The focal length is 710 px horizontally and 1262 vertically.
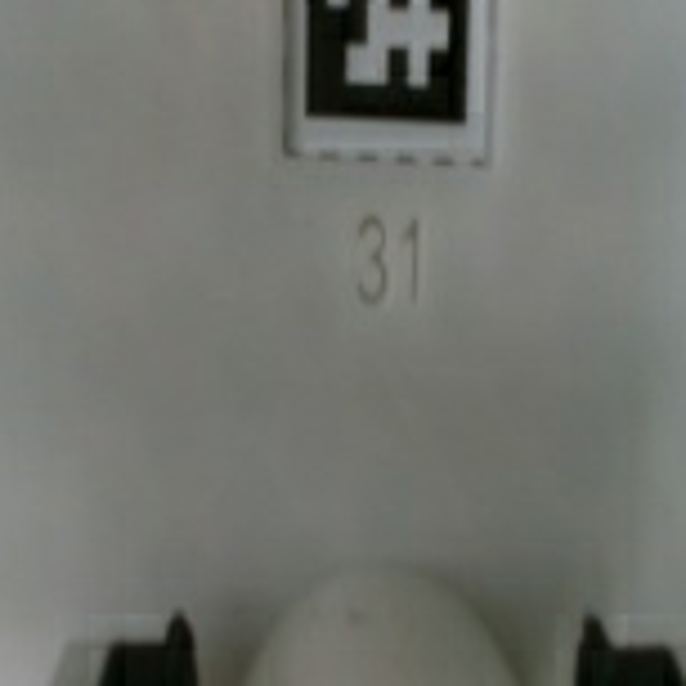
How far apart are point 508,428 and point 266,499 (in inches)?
1.69

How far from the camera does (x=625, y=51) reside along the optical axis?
0.370 ft

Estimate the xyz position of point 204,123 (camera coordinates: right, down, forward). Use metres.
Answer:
(-0.022, -0.020, 0.114)

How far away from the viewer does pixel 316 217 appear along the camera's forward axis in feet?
0.383

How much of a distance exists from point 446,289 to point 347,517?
2.9 cm

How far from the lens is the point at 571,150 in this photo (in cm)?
11.5

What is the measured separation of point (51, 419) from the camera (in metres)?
0.122

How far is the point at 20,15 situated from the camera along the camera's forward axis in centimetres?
11.1

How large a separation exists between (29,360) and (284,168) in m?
0.047

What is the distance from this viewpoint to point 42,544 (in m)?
0.126

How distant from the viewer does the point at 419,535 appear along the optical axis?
0.126 m

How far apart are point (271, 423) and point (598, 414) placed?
57mm

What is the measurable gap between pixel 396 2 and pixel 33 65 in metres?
0.058

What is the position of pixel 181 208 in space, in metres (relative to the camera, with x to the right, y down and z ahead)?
(-0.026, -0.012, 0.116)

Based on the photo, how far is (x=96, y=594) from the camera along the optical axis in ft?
0.417

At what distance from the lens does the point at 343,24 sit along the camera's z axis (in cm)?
11.2

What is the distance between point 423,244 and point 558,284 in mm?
23

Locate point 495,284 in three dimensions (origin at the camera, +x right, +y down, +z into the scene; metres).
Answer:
(0.026, -0.006, 0.119)
